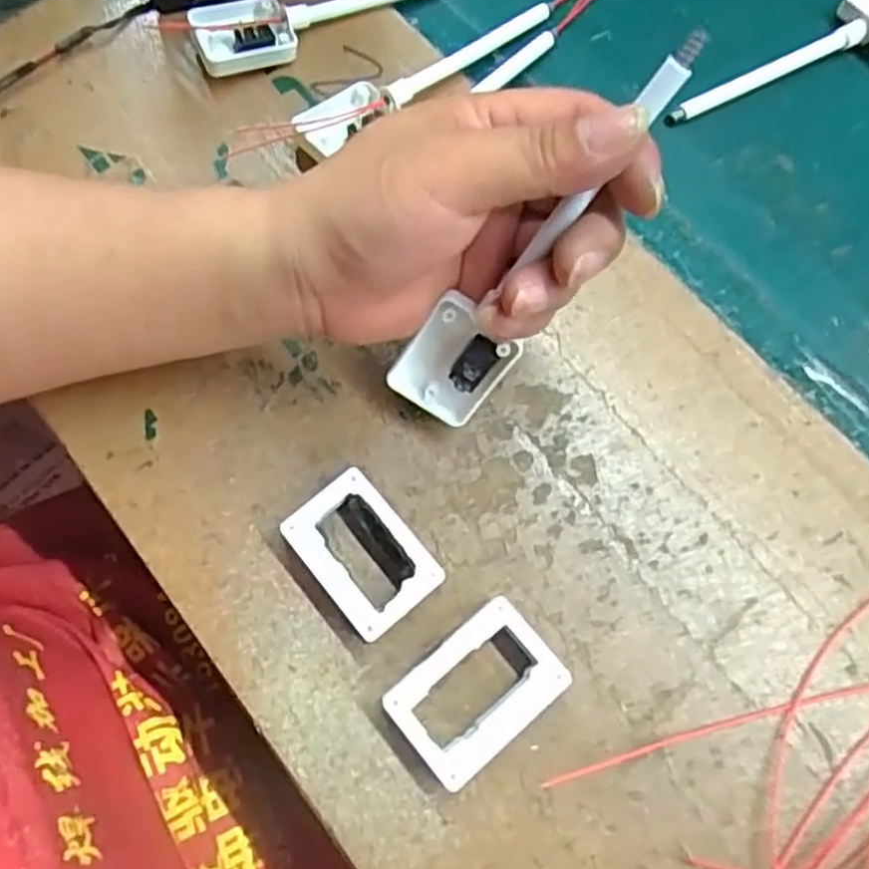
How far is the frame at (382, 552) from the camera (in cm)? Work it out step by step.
Opposite edges: (313, 496), (409, 613)
Actual size ≈ 6.0 cm
Size in pixels = √((409 − 313)² + (613 − 496)²) = 151 px
Focal length ≈ 750 px
Distance = focal length × actual size / size in pixels = 750 × 6.0 / 151 = 29.8 cm
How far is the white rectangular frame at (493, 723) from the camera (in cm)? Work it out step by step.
Opposite edges: (413, 750), (540, 637)
Actual size ≈ 6.4 cm
Size in pixels = √((540 − 413)² + (750 − 637)²) = 170 px
Distance = focal length × actual size / size in pixels = 750 × 6.4 / 170 = 28.2 cm
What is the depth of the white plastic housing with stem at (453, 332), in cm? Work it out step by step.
Opposite edges: (700, 30), (420, 408)
Actual size ≈ 16.4 cm
Size in pixels = √((700 − 420)² + (408 − 30)²) = 470 px
Distance = focal length × actual size / size in pixels = 750 × 16.4 / 470 = 26.2 cm
